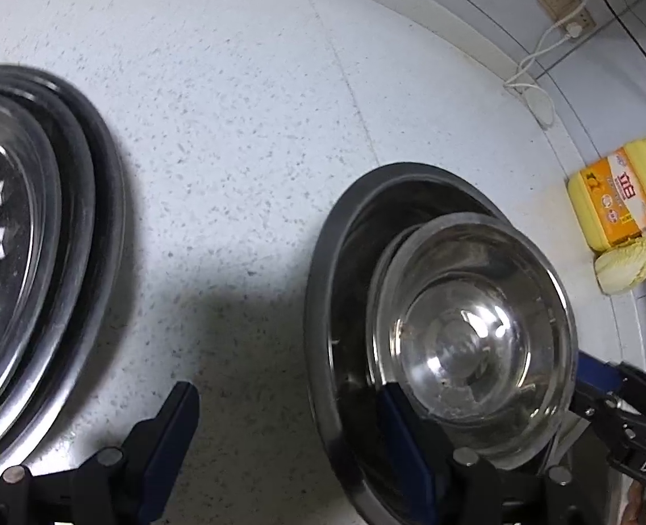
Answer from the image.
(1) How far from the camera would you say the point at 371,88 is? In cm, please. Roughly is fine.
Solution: 27 centimeters
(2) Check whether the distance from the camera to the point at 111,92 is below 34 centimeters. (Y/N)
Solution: Y
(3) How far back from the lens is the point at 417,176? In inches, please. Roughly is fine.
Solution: 7 inches
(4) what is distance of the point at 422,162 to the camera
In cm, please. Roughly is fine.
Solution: 26 centimeters
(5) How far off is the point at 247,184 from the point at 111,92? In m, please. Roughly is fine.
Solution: 0.10 meters
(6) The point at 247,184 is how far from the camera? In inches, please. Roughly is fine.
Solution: 7 inches
